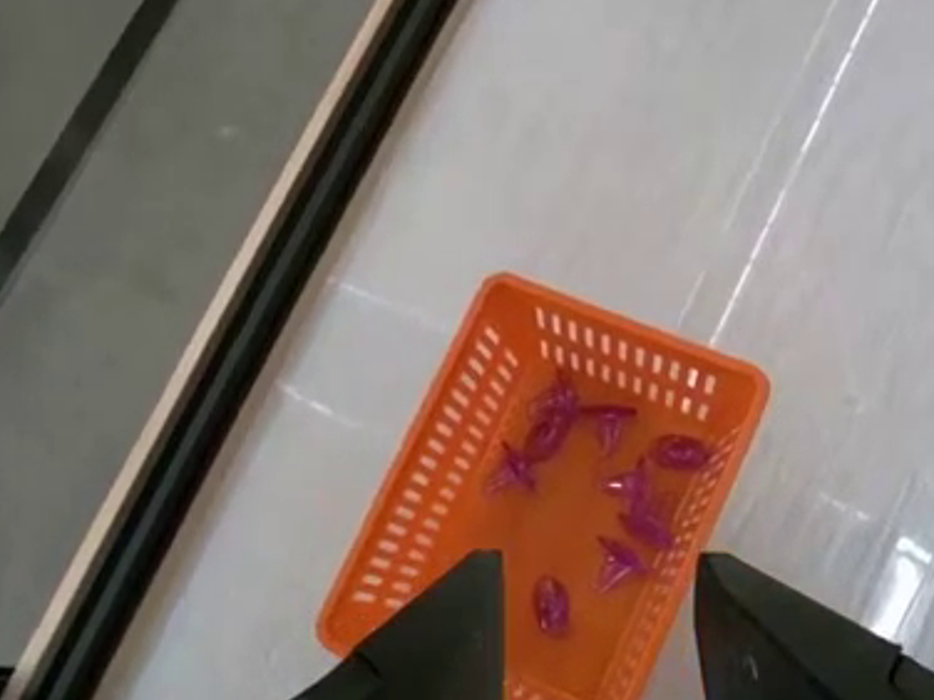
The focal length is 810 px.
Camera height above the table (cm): 33.6
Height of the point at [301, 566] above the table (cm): 0.0
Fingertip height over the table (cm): 22.5
